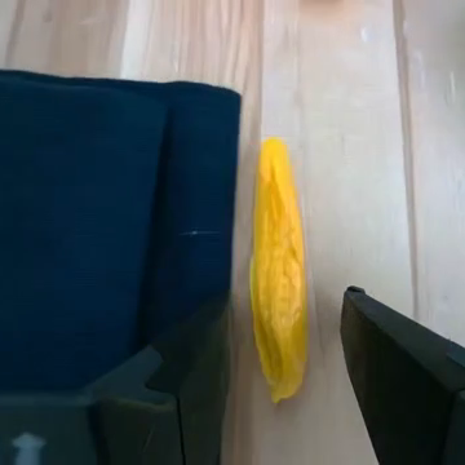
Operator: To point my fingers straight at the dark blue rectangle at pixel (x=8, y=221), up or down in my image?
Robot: up
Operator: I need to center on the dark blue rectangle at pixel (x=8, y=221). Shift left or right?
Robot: left
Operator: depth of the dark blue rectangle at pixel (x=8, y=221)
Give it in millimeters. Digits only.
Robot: 104
